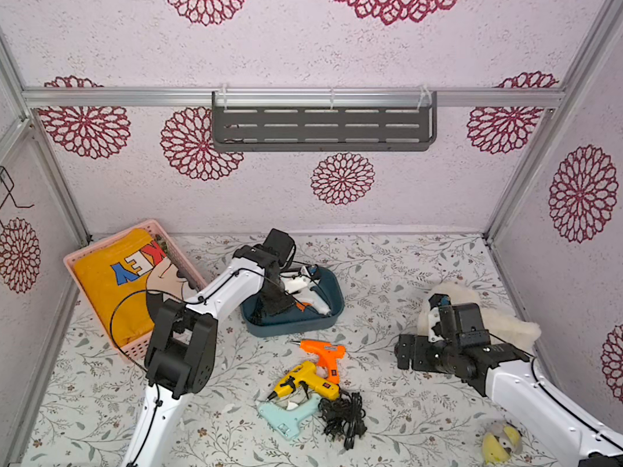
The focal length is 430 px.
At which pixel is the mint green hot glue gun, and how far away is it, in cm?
(286, 421), 87.8 cm
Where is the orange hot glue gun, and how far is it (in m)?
(328, 354), 0.979 m
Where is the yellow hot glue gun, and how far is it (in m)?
(305, 374), 0.940 m
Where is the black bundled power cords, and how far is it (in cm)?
(343, 417), 87.4 cm
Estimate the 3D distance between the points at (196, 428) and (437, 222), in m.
0.882
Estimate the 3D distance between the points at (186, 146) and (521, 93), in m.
0.783
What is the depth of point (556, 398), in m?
0.524
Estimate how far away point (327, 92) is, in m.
0.941
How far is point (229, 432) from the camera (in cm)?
88.6
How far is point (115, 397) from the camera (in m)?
0.937
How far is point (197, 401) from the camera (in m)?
0.930
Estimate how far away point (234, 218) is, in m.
1.245
